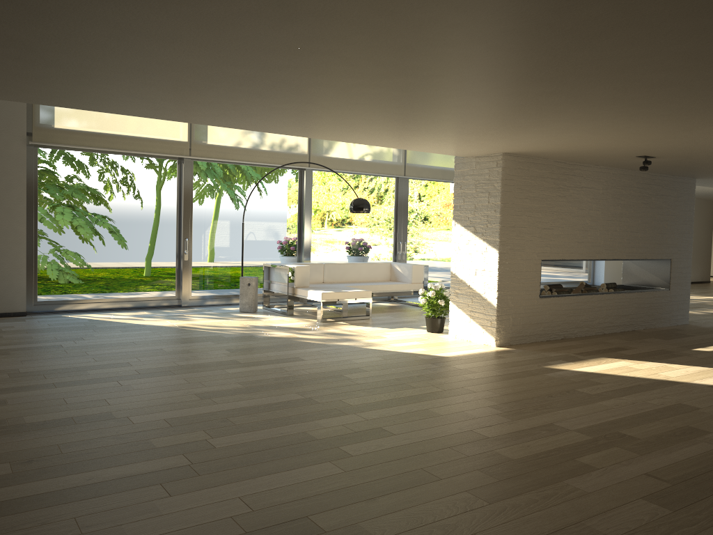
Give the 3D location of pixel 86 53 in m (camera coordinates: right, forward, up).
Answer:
(-1.30, 2.97, 0.99)

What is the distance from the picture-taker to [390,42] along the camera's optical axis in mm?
2672

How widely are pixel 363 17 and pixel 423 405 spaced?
2.56 meters

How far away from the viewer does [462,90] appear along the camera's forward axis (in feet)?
11.6

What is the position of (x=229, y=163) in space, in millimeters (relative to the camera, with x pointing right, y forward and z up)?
(-1840, 8941, 1392)

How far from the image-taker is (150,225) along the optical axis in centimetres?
844

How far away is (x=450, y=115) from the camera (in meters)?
4.31

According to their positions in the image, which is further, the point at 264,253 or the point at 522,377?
the point at 264,253

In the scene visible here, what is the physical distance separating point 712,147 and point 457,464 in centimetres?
409

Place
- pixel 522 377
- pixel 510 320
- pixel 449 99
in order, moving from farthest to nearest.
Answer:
pixel 510 320 > pixel 522 377 > pixel 449 99

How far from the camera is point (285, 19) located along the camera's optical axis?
2.41 metres

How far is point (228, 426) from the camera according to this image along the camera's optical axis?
352 cm

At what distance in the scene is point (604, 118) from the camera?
4238 mm

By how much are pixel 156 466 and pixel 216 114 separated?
257 cm

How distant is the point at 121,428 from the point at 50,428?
1.25 ft

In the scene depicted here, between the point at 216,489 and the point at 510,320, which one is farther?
the point at 510,320

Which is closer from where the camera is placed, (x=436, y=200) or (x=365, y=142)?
(x=365, y=142)

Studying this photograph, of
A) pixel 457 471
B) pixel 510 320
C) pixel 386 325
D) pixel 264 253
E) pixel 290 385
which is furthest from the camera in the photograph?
pixel 264 253

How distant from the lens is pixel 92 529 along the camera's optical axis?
2.29 metres

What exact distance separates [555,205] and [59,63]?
16.6ft

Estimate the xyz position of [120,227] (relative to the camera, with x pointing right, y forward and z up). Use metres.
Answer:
(-3.14, 8.23, 0.43)

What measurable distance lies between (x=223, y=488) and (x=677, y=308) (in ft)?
24.0

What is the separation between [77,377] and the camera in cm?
457
